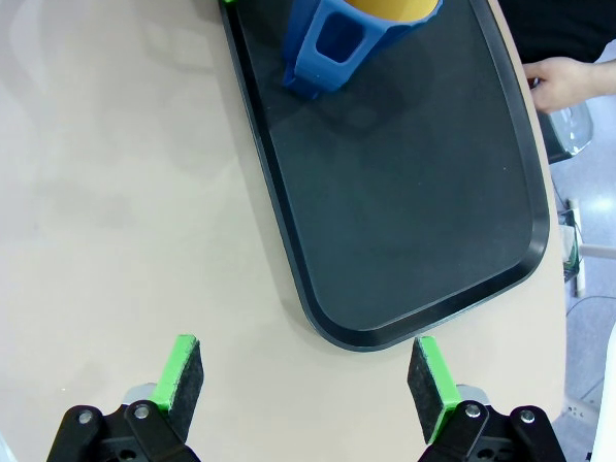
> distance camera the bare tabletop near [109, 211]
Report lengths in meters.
around 0.241 m
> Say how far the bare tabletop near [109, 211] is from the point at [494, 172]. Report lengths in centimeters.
around 32.9 cm
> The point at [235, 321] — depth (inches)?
around 10.5 in
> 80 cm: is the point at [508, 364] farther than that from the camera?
nope
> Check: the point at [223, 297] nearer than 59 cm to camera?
yep
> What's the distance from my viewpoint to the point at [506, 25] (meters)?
around 0.323 m
